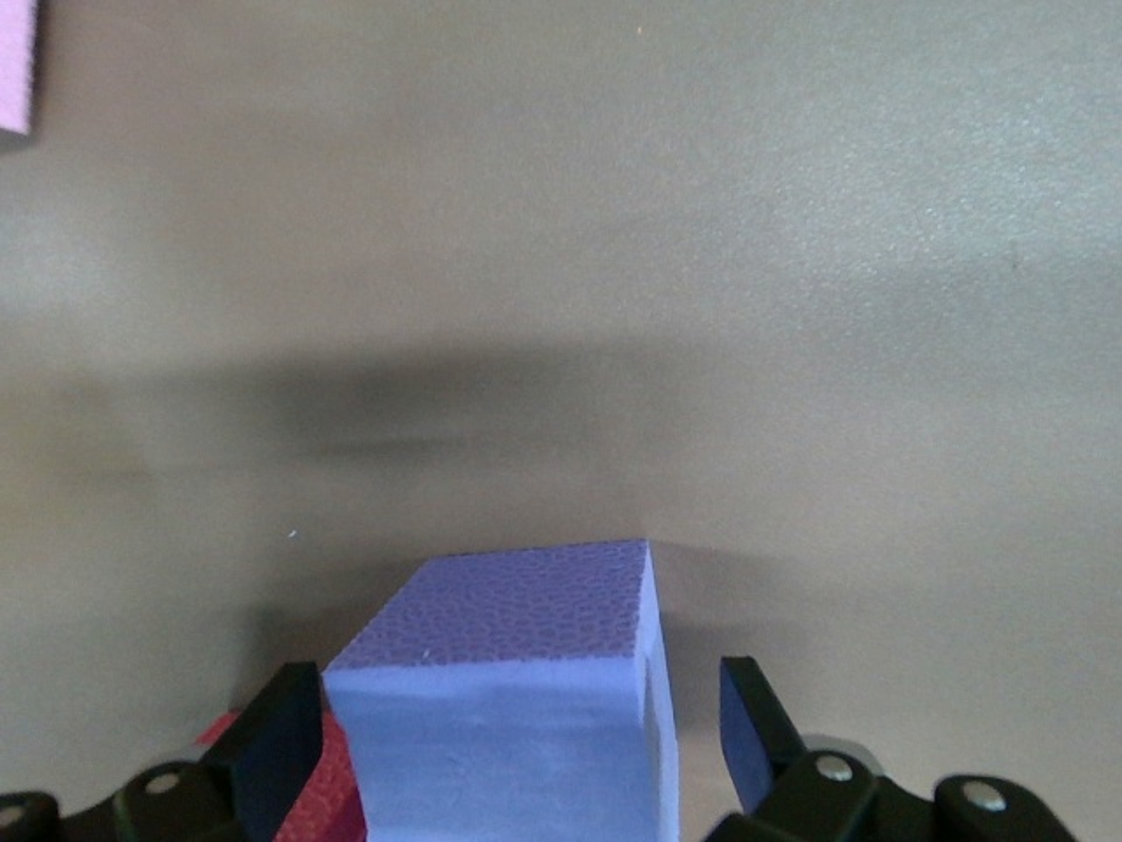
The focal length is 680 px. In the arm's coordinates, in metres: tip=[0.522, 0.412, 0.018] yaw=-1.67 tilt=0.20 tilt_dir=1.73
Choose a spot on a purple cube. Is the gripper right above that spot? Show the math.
Purple cube: pixel (509, 606)
Spot straight below the gripper: (520, 670)
Offset right in the picture: about 0.002 m
Offset up in the picture: about 0.022 m
Picture right, in the arm's axes = (cos(yaw), sin(yaw)) = (cos(-1.67), sin(-1.67)) = (-0.099, -0.995)
Picture up, in the arm's axes = (-sin(yaw), cos(yaw)) = (0.995, -0.099)
Move = offset right * picture right + offset up * picture up = 0.002 * (-0.099, -0.995) + 0.022 * (0.995, -0.099) = (0.022, -0.004) m
New position = tip + move = (0.522, 0.412) + (0.022, -0.004) = (0.544, 0.408) m
Distance to move = sqrt(0.022^2 + (-0.004)^2) = 0.022 m
Lined up (within 0.02 m)? 0.022 >= 0.02, so no
